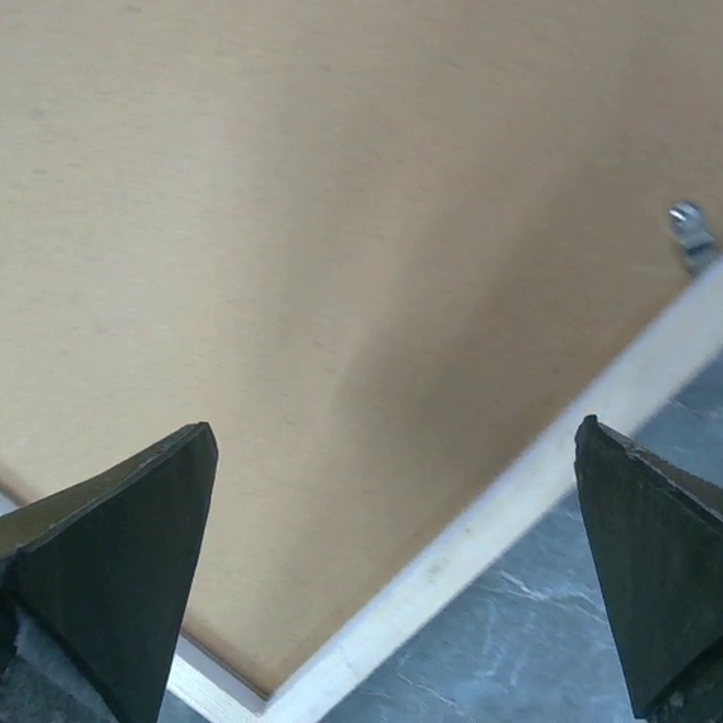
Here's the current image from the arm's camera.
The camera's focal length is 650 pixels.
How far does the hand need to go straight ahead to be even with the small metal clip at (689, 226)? ~2.4 in
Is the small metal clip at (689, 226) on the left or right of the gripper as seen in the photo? right
